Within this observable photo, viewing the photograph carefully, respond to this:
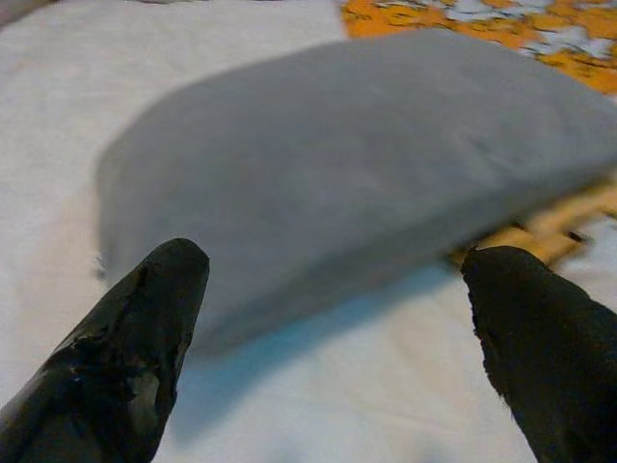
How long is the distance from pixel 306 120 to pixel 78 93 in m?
0.507

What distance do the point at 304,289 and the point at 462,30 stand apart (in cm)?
78.6

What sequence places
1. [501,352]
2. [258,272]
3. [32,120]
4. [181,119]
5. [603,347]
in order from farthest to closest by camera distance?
[32,120], [181,119], [258,272], [501,352], [603,347]

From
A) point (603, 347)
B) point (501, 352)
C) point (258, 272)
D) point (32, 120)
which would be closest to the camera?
point (603, 347)

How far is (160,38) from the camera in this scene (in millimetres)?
771

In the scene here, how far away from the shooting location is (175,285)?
81 mm

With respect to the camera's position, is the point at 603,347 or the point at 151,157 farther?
the point at 151,157

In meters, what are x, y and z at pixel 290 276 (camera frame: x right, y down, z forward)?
(-0.010, 0.027, 0.215)

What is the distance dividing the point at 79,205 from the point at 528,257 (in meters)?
0.418

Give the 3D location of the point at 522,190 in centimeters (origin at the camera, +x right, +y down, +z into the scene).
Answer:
(15.2, -2.6, 27.5)

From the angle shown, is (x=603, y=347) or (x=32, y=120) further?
(x=32, y=120)

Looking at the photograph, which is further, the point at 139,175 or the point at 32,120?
the point at 32,120

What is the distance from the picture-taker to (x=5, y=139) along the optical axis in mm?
485

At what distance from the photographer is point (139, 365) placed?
6.3cm

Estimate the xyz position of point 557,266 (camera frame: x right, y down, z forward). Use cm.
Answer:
(19.0, 3.0, 29.4)

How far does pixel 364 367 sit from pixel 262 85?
21.5 cm

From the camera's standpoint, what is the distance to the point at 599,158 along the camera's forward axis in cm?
28.3

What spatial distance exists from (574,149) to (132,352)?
316 millimetres

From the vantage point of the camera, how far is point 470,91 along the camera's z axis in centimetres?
28.0

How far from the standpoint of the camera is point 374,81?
27.8 cm

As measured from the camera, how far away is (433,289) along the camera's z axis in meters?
0.325

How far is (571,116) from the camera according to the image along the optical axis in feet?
0.941
